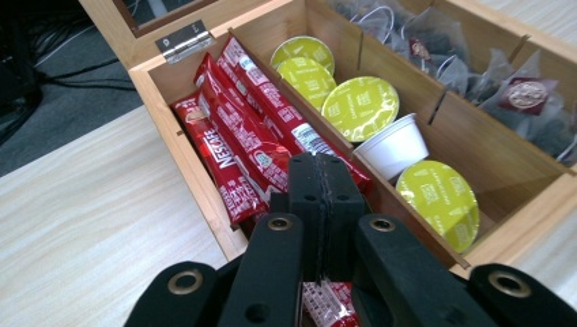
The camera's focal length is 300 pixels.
does the camera sit more than 100 millimetres from the red coffee stick at (325, 303) yes
Let me check the distance from the red coffee stick at (325, 303) to pixel (309, 303). A rough figure will do. about 7 millimetres
What is the depth value of pixel (193, 19)? A rough figure will do. about 217 millimetres
In terms of distance from the camera, does pixel (217, 101) exceed pixel (364, 67)? no
farther from camera: pixel (123, 190) or pixel (373, 48)? pixel (123, 190)
Is pixel (309, 303) or pixel (437, 139) the nearer one? pixel (309, 303)
